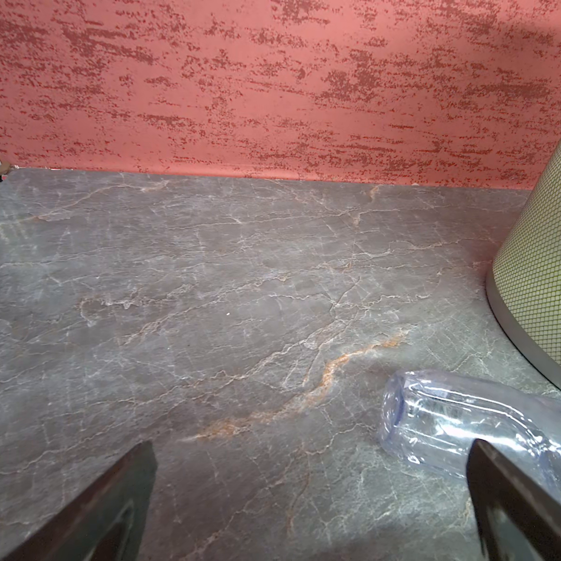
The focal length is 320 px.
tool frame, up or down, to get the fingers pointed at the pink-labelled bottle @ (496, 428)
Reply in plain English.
The gripper should go down.

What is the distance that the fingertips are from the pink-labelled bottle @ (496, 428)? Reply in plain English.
It's 0.120 meters.

